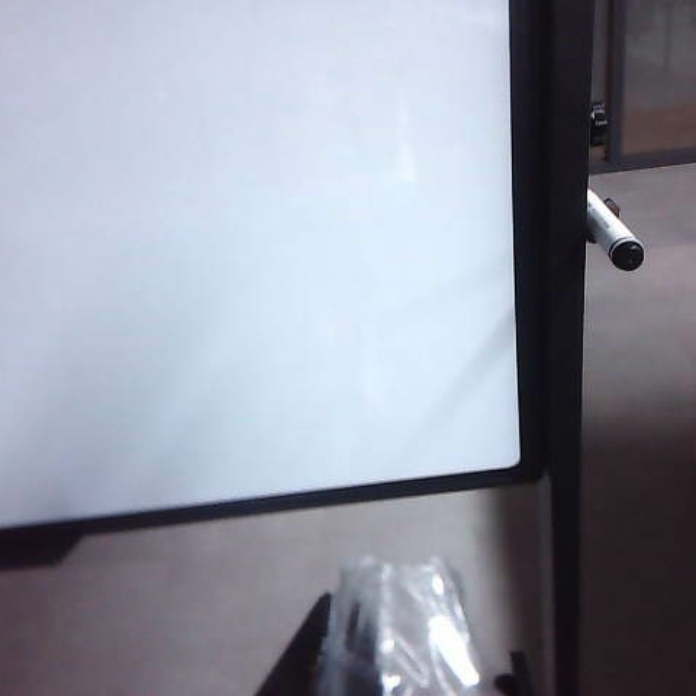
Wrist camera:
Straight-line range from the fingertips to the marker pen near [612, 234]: two hundred ninety-six millimetres.
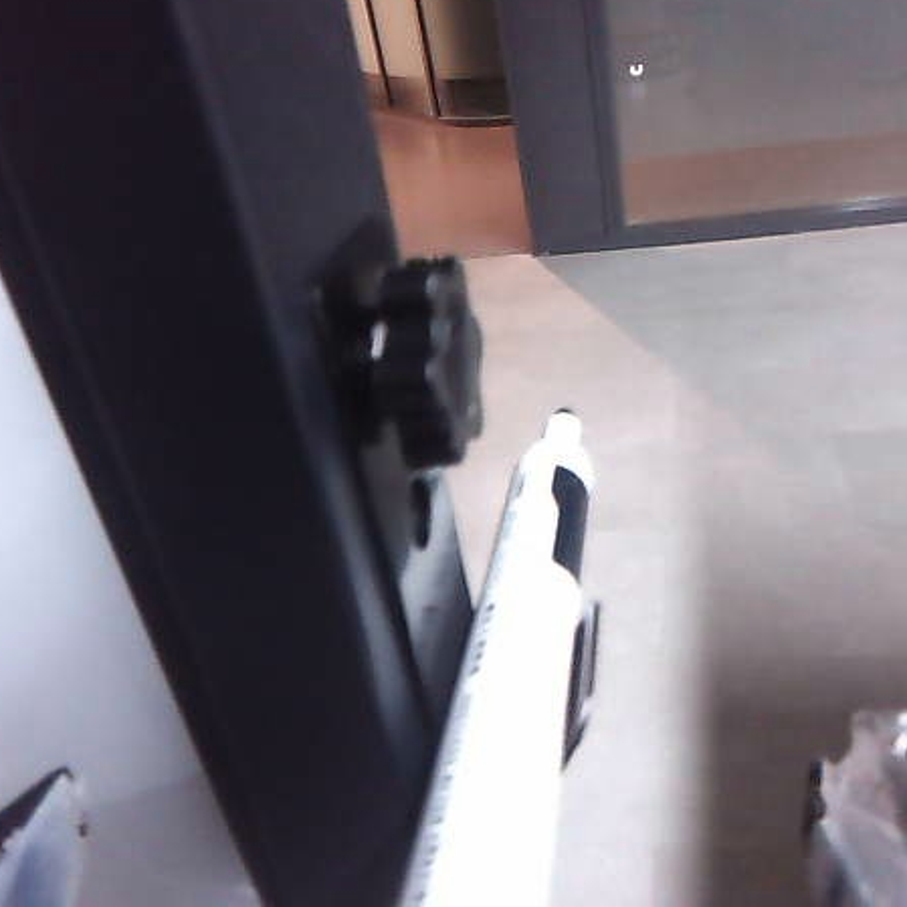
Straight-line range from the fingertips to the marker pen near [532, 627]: thirty-seven millimetres.
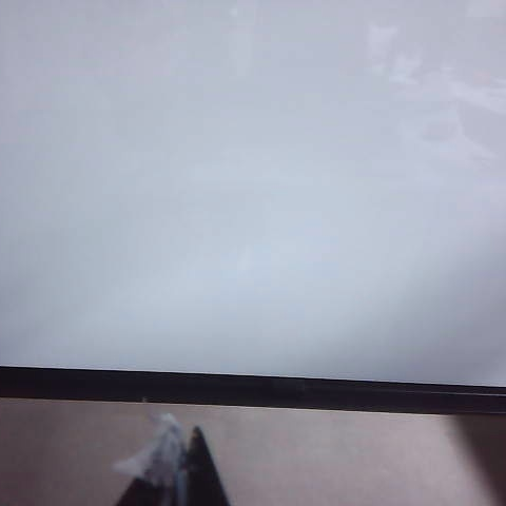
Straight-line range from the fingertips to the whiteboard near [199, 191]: three hundred eight millimetres.
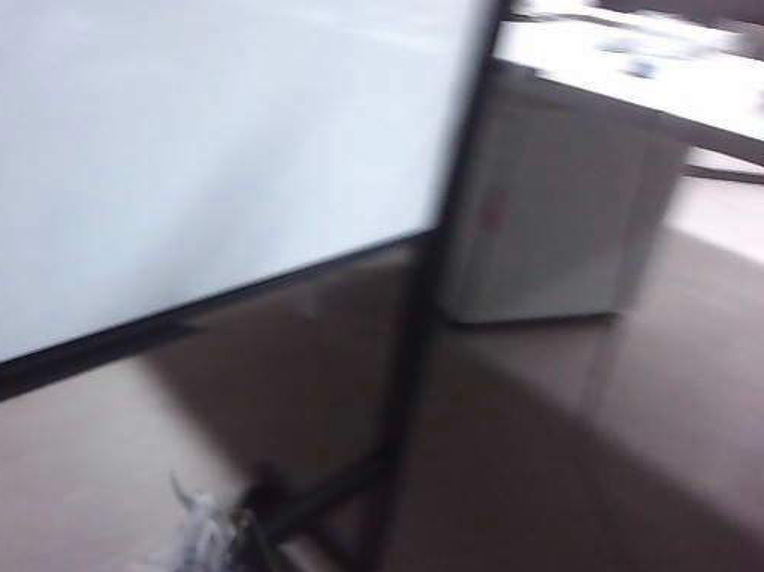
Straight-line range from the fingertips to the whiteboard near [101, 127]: three hundred ninety-seven millimetres.
